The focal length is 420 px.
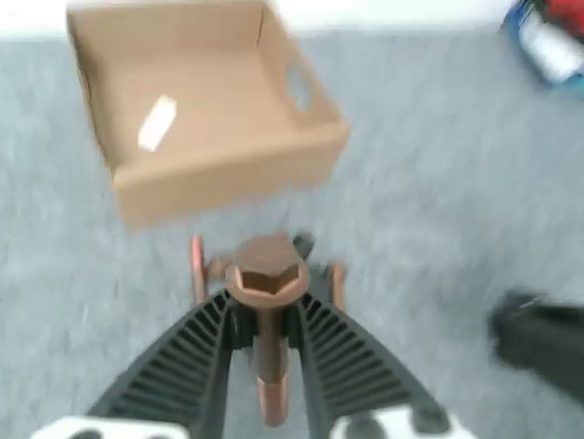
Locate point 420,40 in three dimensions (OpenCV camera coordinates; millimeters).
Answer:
(173, -240, 573)

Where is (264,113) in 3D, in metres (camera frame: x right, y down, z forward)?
(-0.029, -0.109, 0.437)

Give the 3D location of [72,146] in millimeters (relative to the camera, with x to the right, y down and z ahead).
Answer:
(-191, -64, 370)

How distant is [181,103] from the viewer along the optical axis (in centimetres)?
41.8

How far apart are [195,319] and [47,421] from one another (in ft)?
0.731

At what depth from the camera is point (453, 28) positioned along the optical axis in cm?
60.8

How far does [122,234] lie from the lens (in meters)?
0.337

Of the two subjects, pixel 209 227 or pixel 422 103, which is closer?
pixel 209 227

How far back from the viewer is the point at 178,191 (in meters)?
0.311

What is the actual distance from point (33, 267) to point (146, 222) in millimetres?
84

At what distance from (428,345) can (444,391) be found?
0.036m

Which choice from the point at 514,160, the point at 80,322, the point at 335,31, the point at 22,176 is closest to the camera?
the point at 80,322

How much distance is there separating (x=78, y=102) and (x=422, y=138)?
0.354 m

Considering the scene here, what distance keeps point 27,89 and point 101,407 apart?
0.410 meters

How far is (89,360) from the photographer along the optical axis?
285 millimetres

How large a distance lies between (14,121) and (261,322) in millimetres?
366

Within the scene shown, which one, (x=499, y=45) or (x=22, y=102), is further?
(x=499, y=45)

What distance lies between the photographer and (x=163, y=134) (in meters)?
0.392

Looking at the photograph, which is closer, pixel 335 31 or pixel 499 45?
pixel 335 31

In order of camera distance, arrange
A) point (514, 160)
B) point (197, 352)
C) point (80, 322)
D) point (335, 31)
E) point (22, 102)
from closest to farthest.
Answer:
1. point (197, 352)
2. point (80, 322)
3. point (22, 102)
4. point (514, 160)
5. point (335, 31)

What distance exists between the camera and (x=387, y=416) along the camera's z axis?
7.5cm

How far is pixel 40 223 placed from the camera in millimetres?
327

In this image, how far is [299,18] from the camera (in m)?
0.519
